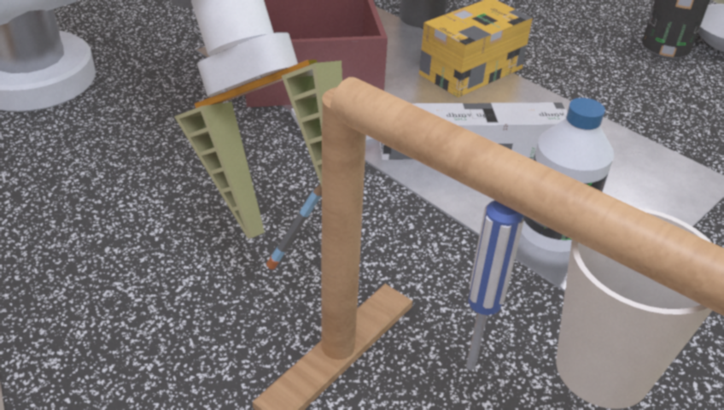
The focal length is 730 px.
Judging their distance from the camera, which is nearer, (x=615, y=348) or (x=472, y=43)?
(x=615, y=348)

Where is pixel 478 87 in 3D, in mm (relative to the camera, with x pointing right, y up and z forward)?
(145, 146, 904)

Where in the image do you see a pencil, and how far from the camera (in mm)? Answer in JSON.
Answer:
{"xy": [294, 227], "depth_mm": 570}

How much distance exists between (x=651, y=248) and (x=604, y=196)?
0.034 meters

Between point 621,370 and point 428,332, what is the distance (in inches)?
9.96

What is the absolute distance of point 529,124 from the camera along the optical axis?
2.524 feet

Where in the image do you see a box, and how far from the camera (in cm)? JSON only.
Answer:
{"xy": [474, 46], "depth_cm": 85.3}

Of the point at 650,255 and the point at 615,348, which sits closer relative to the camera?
the point at 650,255

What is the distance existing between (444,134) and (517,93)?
1.791 feet

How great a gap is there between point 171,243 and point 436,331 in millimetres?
260

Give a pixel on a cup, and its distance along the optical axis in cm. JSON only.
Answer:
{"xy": [618, 329], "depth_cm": 34.9}

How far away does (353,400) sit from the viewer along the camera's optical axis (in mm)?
557

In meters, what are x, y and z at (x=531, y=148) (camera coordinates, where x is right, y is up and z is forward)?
(0.184, 0.062, 0.790)

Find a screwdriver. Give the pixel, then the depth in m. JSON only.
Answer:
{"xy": [493, 267], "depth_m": 0.397}

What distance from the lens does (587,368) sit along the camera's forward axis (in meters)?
0.383

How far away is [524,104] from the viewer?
0.797m

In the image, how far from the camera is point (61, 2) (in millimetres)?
817

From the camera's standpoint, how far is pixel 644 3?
112.0 centimetres

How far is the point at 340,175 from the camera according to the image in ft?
1.480

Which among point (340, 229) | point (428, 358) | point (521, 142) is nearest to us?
point (340, 229)

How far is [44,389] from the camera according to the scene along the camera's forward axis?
55.4 cm
